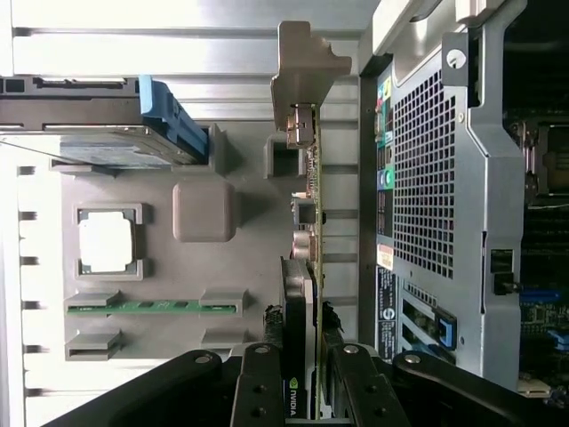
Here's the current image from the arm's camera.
Find any case wall and give the pixel.
column 445, row 177
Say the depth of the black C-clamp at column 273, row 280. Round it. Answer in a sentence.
I don't see any black C-clamp in this image.
Depth estimate for the spot at column 146, row 27, please. Roughly is fine. Tell me briefly.
Looks like 306 millimeters.
Any tray in view?
Yep.
